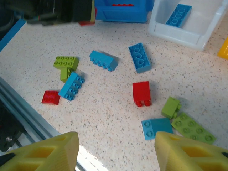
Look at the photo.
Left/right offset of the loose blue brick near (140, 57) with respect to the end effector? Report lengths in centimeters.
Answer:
5.3 to the right
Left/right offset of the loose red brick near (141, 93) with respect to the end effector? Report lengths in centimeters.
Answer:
4.9 to the right
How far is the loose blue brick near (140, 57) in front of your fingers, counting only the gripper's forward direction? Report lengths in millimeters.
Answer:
230
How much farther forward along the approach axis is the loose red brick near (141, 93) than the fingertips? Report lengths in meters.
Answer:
0.162
